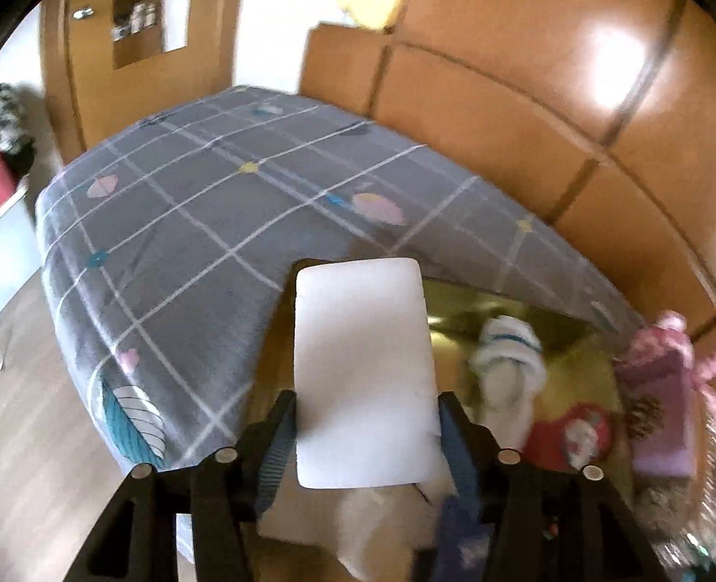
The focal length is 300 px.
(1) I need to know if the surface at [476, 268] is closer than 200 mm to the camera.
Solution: no
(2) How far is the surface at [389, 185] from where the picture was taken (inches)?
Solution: Approximately 14.2 in.
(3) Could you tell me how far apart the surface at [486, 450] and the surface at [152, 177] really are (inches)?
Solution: 16.9 in or so.
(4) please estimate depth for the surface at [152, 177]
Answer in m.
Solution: Somewhere near 0.303 m.
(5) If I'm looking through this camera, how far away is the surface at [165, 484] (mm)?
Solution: Somewhere near 59 mm.
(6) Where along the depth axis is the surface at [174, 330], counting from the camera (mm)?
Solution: 196 mm from the camera.
